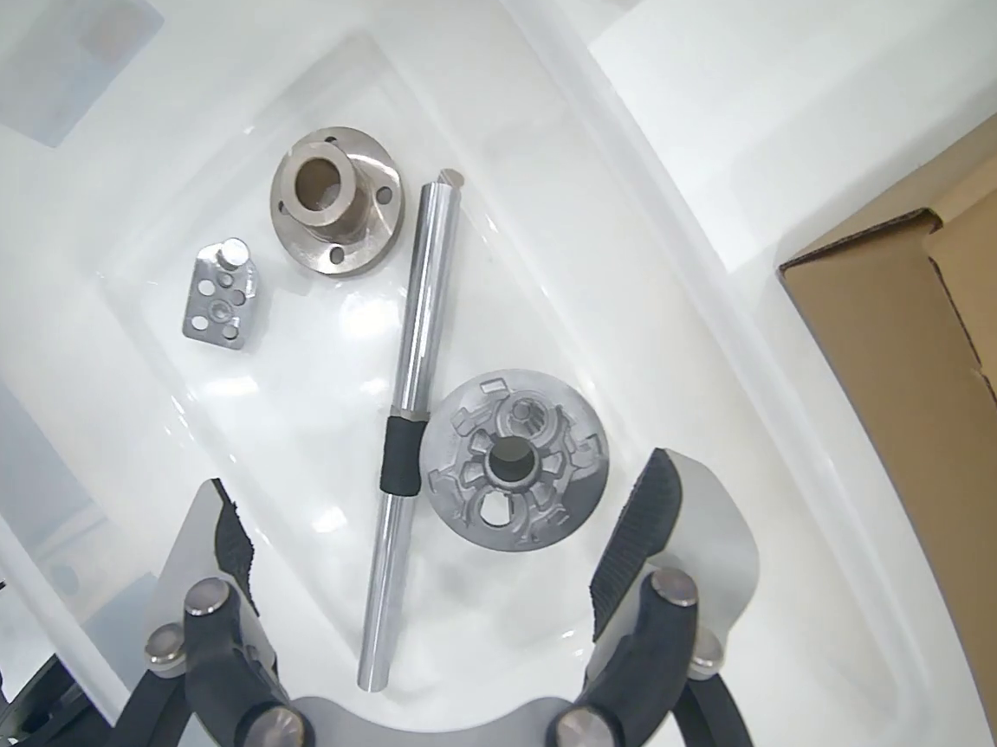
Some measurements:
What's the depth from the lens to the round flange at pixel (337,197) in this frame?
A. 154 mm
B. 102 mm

A. 154 mm

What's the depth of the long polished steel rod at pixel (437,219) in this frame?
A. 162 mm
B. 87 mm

A. 162 mm

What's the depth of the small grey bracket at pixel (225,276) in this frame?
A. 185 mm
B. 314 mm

A. 185 mm

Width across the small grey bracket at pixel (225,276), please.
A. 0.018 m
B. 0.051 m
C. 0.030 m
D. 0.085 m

C. 0.030 m

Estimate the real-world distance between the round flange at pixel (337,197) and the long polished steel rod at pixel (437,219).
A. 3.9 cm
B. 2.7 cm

A. 3.9 cm

